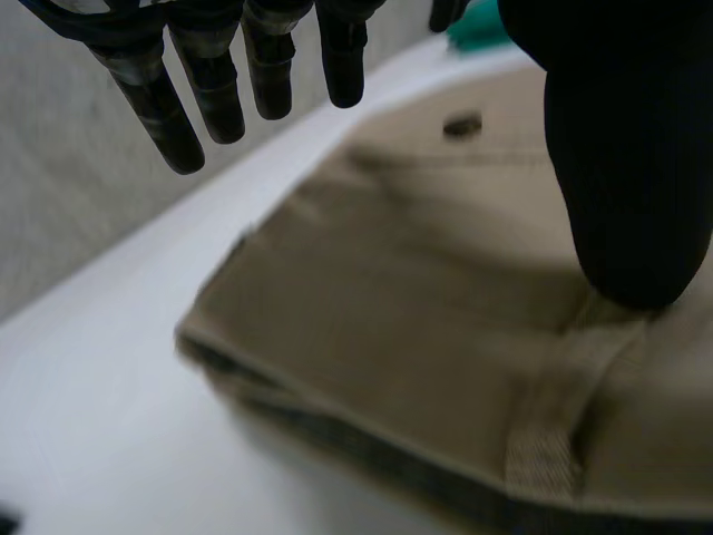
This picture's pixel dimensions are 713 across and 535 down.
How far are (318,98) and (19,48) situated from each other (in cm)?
40.0

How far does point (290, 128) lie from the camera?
0.69 meters

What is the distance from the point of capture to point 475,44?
0.54 meters

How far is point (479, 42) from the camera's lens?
1.754ft

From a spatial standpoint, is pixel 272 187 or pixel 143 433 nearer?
pixel 143 433

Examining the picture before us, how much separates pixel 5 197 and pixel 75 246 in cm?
8.8

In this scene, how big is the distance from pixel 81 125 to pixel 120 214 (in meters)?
0.12

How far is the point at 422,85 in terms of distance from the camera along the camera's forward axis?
0.53m

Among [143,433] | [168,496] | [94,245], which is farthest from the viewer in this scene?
[94,245]

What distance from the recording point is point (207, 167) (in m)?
0.64

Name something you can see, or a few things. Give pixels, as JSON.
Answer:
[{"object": "tan garment", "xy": [423, 323]}]

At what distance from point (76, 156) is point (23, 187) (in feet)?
0.22

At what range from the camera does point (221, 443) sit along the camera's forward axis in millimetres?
194

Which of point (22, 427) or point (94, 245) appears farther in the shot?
point (94, 245)

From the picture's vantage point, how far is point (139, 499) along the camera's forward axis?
7.26 inches

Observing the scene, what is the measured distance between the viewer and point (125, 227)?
0.58m

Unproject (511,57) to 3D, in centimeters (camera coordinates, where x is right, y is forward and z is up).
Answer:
(16.4, 46.1, 22.7)

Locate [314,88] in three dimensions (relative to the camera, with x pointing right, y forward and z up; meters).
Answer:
(-0.072, 0.726, 0.304)
